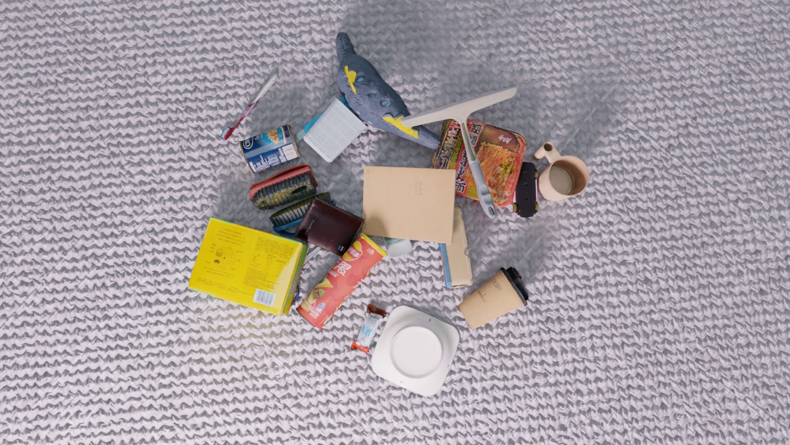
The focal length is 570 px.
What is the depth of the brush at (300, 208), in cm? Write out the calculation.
Edge pixels: (274, 230), (330, 197)
True span parallel to the image plane ≈ 14.1 cm
Apparent span = √((330 − 274)² + (230 − 197)²) = 65 px
Depth = focal length × true span / apparent span = 570 × 14.1 / 65 = 123.6 cm
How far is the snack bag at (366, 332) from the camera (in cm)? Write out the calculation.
Edge pixels: (374, 305), (354, 350)
True span parallel to the image plane ≈ 10.5 cm
Apparent span = √((374 − 354)² + (350 − 305)²) = 49 px
Depth = focal length × true span / apparent span = 570 × 10.5 / 49 = 122.1 cm
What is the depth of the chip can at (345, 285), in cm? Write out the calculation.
Edge pixels: (375, 242), (306, 320)
True span parallel to the image plane ≈ 21.9 cm
Apparent span = √((375 − 306)² + (320 − 242)²) = 104 px
Depth = focal length × true span / apparent span = 570 × 21.9 / 104 = 120.0 cm
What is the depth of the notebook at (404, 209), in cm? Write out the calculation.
Edge pixels: (362, 203), (454, 203)
True span parallel to the image plane ≈ 19.1 cm
Apparent span = 454 − 362 = 92 px
Depth = focal length × true span / apparent span = 570 × 19.1 / 92 = 118.3 cm
